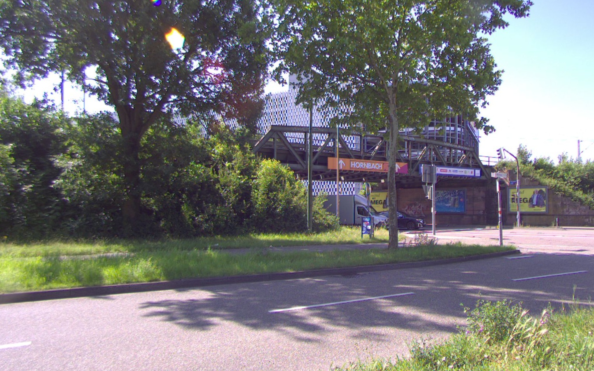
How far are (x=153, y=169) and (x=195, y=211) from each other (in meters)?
4.43

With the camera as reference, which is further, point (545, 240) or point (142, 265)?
point (545, 240)

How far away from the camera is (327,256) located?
11.1 meters

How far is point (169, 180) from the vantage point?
2026 centimetres

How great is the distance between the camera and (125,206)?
1972 cm

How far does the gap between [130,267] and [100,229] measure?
1146 cm

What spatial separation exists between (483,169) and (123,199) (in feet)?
124

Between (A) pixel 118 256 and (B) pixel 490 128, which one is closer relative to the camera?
(A) pixel 118 256

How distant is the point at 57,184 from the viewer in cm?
2015

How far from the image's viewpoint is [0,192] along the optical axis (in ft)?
58.8

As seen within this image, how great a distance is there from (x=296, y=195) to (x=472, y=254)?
13985 mm

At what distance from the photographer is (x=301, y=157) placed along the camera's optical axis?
33.4 m

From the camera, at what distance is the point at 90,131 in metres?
17.6

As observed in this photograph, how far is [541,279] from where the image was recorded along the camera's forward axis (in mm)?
7998

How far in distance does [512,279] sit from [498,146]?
2439 centimetres

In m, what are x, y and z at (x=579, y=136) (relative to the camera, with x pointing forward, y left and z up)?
(66.44, -51.43, 8.54)

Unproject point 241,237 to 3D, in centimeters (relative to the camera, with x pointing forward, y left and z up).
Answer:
(1785, 252, -233)

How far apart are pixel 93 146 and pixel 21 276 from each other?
12.6 m

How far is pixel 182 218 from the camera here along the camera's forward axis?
800 inches

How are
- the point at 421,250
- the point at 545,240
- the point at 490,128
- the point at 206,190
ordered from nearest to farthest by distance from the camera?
the point at 421,250 < the point at 490,128 < the point at 545,240 < the point at 206,190

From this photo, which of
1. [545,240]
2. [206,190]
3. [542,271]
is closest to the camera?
[542,271]

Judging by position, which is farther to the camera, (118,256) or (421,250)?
(421,250)

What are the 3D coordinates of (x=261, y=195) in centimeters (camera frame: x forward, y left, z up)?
(2284, 208, -61)
